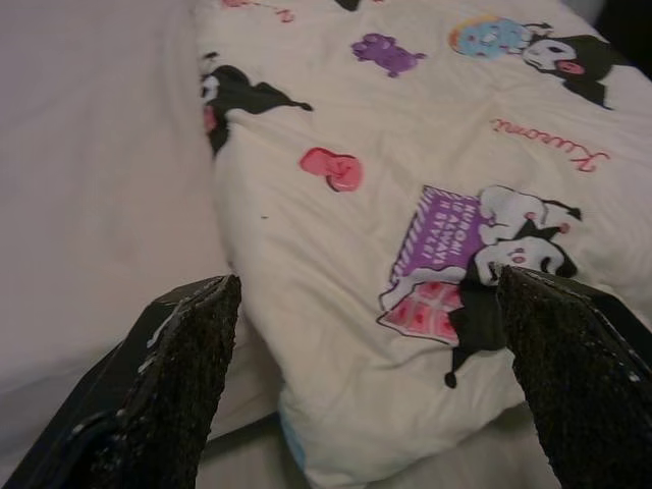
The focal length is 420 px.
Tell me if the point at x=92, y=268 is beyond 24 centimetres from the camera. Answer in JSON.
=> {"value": true}
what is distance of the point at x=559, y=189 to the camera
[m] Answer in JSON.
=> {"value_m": 0.478}
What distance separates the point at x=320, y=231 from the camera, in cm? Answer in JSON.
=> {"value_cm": 41.9}
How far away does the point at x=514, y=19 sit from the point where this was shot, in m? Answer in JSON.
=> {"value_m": 0.741}
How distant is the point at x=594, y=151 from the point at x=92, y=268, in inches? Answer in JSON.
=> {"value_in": 24.6}
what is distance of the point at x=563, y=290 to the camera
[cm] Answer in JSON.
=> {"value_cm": 8.1}
